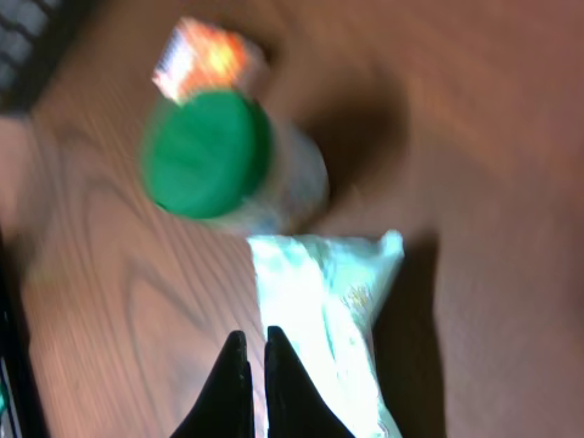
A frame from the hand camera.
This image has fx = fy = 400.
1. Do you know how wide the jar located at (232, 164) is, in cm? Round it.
Roughly 6 cm.
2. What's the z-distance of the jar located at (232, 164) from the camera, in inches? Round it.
Roughly 6 in.
